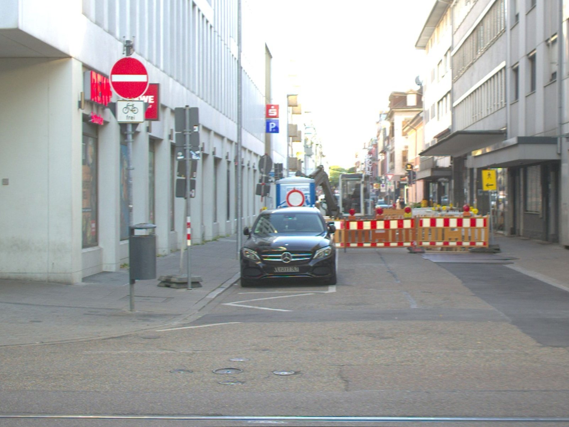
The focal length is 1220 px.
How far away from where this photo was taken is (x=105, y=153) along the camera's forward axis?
80.3 feet

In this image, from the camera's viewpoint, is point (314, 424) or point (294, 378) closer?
point (314, 424)

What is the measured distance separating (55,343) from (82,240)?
7.14 meters

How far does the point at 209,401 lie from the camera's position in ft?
30.6

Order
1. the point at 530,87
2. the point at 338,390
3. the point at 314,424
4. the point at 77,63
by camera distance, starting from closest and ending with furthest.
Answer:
the point at 314,424
the point at 338,390
the point at 77,63
the point at 530,87

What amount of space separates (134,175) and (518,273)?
8987mm

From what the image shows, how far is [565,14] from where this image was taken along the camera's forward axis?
3840cm

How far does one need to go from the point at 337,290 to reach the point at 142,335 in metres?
7.27

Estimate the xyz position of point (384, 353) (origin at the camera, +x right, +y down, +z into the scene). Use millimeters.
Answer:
(1022, 1416, 12442)

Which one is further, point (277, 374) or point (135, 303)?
point (135, 303)

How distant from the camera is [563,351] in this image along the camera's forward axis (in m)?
12.5

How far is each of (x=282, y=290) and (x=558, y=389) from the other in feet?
39.0

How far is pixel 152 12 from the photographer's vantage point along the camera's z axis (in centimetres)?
2838

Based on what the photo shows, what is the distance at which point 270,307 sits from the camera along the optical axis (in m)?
18.2

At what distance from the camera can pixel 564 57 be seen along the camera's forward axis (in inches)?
1556

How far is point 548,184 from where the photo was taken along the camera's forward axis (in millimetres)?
42301

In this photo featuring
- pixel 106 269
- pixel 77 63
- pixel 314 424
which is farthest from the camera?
pixel 106 269

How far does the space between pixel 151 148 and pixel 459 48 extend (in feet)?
167

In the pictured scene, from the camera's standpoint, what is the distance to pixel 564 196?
39323 mm

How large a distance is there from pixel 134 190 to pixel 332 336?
1482 cm

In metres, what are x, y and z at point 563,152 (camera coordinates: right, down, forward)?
(8.47, -1.84, 36.89)

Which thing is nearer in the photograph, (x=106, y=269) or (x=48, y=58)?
(x=48, y=58)

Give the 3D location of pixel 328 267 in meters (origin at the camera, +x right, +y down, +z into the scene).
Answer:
(0.80, 0.98, 22.21)
